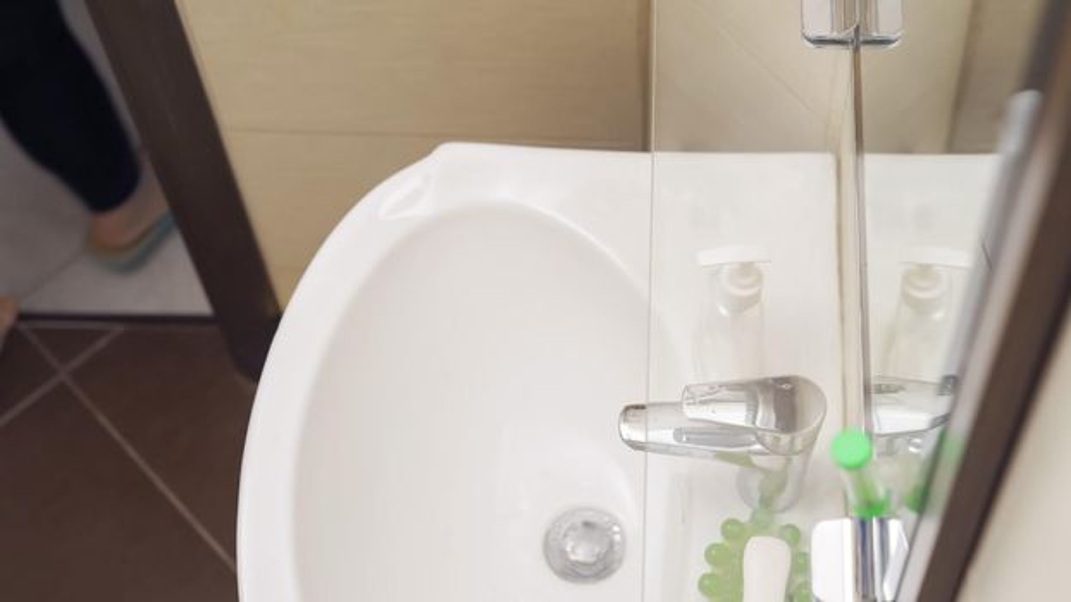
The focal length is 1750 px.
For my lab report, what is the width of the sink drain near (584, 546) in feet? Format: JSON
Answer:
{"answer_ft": 0.2}
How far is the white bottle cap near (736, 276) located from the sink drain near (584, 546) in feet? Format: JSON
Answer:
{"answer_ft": 1.0}
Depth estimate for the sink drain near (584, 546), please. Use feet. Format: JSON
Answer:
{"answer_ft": 4.9}
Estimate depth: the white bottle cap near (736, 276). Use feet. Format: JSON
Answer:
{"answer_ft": 4.4}
